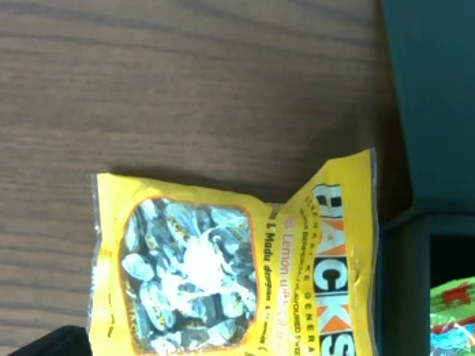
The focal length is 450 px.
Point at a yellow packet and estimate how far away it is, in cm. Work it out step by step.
Pixel: (235, 276)
Endpoints: (93, 284), (374, 274)
Apparent size = sqrt((374 - 93)**2 + (284 - 274)**2) = 281 px
Physical size ~ 14.8 cm
Depth = focal length * physical size / apparent size = 450 * 14.8 / 281 = 23.7 cm
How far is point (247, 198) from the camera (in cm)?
23.5
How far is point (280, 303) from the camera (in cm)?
21.3
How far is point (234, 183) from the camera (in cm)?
26.3
